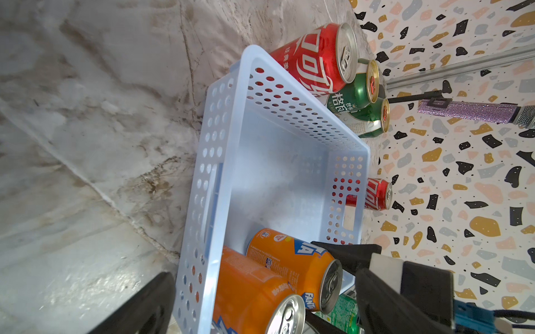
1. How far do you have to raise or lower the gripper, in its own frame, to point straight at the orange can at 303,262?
Down by 8.3cm.
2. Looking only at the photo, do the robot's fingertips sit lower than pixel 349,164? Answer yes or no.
Yes.
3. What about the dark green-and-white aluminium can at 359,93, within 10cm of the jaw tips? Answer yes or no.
No.
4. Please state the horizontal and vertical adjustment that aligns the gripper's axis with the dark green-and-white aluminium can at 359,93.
Right by 12.8cm and up by 6.5cm.
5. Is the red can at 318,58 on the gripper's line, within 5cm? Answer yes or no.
No.
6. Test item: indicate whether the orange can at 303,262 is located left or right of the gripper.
Right.
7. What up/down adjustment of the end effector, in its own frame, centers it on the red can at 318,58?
Up by 10.0cm.
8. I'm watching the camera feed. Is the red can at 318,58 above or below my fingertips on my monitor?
Above.
